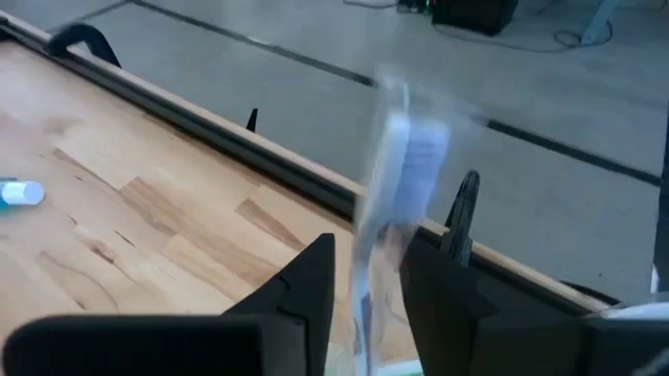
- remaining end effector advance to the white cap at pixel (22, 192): 19.7 cm
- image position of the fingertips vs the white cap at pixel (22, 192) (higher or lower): Lower
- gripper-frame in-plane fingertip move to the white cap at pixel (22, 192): Left: 30.3 cm, down: 5.7 cm
